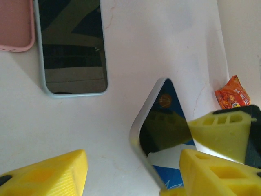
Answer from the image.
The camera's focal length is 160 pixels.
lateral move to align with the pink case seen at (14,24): Left by 10.6 cm
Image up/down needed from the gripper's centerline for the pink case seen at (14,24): Up
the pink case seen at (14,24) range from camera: 14.2 cm
